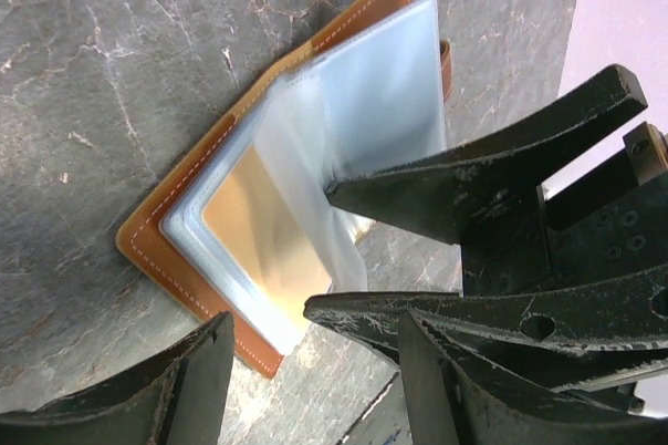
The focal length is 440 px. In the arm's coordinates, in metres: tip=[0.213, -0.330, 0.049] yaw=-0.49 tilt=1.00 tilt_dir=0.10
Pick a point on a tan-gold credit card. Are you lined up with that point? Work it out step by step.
Tan-gold credit card: pixel (262, 236)
Where the gripper would land if lowered vertically: (246, 297)
Error right in the image ≈ 0.008 m
Error up in the image ≈ 0.023 m
Image right, in the arm's axes = (cos(yaw), sin(yaw)) = (cos(-0.49), sin(-0.49)) = (0.882, -0.471)
Image up, in the arm's axes = (-sin(yaw), cos(yaw)) = (0.471, 0.882)
Move = error right · image right + error up · image up = 0.008 · (0.882, -0.471) + 0.023 · (0.471, 0.882) = (0.018, 0.017) m
New position = tip + move = (0.213, -0.330) + (0.018, 0.017) = (0.231, -0.313) m
Length of the move = √(0.018² + 0.017²) = 0.025 m
Lined up (within 0.02 m)? 0.025 ≥ 0.02, so no
